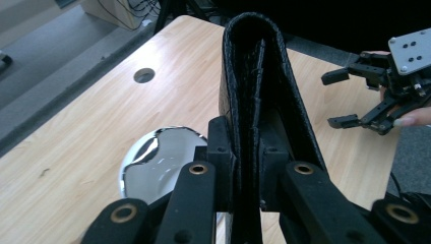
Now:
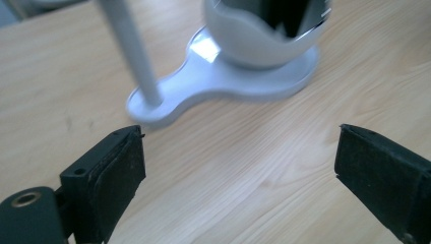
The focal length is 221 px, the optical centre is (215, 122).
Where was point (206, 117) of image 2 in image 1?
out of view
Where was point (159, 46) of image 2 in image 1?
[93, 202]
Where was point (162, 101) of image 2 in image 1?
out of view
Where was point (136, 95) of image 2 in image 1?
out of view
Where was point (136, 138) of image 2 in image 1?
on the gripper
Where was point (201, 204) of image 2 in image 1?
out of view
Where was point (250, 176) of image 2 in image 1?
out of view
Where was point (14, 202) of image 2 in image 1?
on the gripper
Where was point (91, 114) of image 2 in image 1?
out of view
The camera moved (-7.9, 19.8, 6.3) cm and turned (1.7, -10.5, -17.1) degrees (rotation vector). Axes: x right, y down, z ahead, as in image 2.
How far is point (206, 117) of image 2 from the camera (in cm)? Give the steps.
In image 1: out of view, so can't triangulate
Depth ≈ 24.1 cm
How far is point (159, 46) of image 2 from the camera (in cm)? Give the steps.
In image 1: (93, 202)
Lens distortion: small
With the camera's turn undone = (93, 202) rotated by (-1.7, 10.5, 17.1) degrees = (123, 171)
Disparity in y = 171 - 46 = 125 px
Pixels from centre = 171 - 122 = 49 px
Depth = (focal length * move down - pixels from centre * move ahead) / disparity = (221 * 19.8 - 49 * 6.3) / 125 = (4375.8 - 308.7) / 125 = 4067.1 / 125 = 32.5 cm
